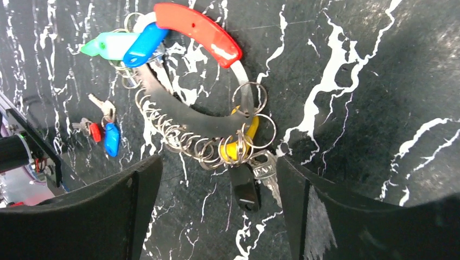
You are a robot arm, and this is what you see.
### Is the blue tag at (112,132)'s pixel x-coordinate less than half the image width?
Yes

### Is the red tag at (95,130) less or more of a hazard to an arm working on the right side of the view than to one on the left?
Less

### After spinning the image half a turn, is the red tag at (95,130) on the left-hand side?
No

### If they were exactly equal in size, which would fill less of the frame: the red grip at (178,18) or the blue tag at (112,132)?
The blue tag

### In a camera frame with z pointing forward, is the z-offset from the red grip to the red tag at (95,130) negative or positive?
Positive

